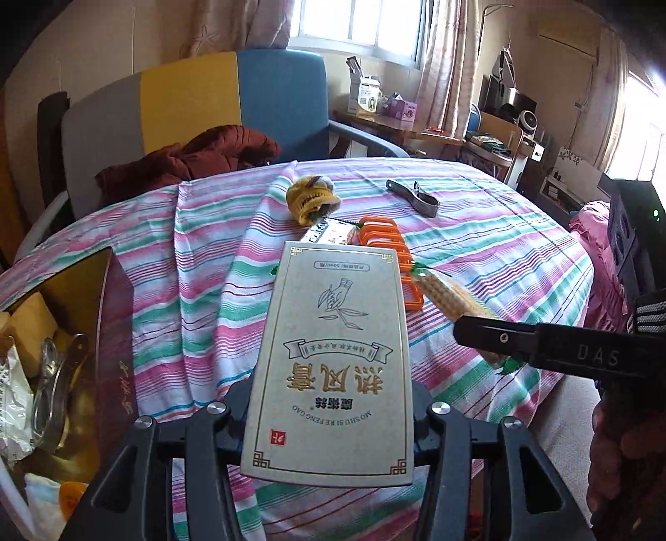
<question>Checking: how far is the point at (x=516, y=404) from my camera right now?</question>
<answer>157 millimeters.</answer>
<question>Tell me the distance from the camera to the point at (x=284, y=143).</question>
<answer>866 millimeters.</answer>
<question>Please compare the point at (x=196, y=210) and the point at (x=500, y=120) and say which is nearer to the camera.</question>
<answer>The point at (x=196, y=210).</answer>
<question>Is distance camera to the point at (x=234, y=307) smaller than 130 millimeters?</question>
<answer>No.</answer>
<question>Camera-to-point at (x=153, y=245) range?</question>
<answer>257 millimeters.</answer>
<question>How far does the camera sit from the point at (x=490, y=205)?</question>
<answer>443 millimeters.</answer>
